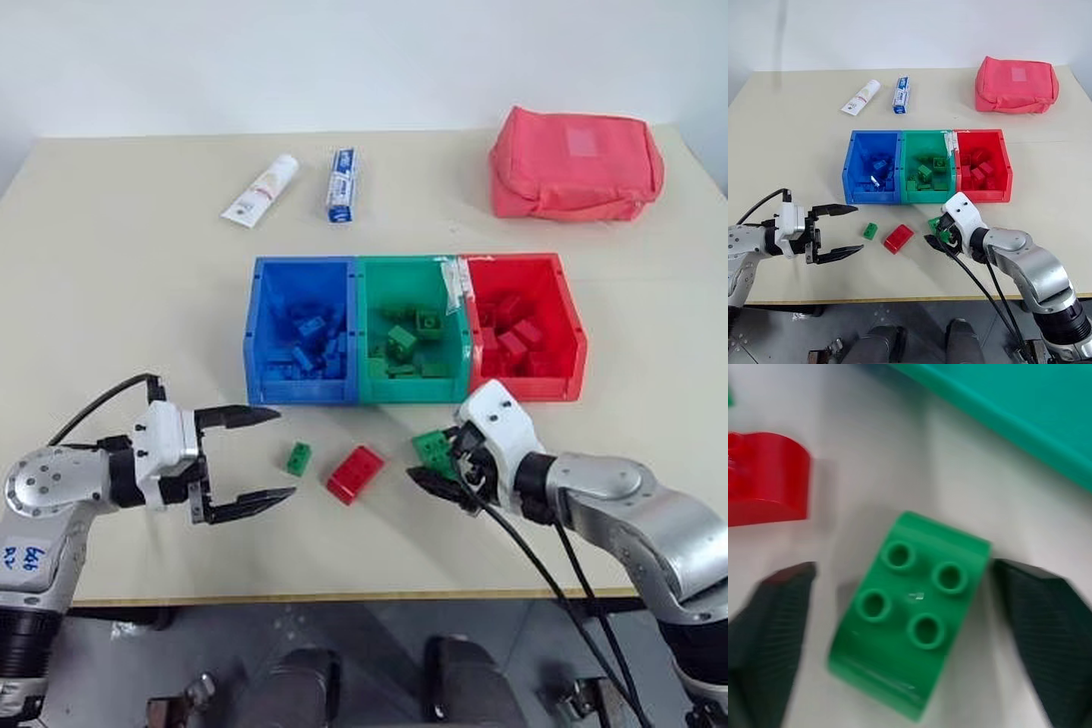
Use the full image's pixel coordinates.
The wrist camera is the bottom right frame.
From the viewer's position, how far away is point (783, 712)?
0.225 feet

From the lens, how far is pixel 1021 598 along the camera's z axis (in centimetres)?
8.2

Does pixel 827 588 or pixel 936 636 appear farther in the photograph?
pixel 827 588

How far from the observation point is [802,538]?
113 millimetres

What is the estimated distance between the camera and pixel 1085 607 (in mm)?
69

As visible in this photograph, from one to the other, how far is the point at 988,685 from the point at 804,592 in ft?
0.200

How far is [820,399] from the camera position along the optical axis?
14.0cm

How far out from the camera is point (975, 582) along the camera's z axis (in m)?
0.087

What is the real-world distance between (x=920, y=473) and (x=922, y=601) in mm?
57

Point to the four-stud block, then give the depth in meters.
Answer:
[911, 615], 0.083 meters

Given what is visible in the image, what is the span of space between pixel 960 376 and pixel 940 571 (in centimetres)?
6.8

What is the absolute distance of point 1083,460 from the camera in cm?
9.4

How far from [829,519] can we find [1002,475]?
0.069 meters

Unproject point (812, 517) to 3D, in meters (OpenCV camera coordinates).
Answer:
(-0.039, -0.012, 0.117)

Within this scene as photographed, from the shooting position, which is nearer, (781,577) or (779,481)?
(781,577)

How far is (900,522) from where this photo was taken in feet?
0.314

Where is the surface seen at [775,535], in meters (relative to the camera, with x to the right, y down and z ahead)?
(-0.053, -0.004, 0.114)

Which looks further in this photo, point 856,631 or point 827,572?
point 827,572
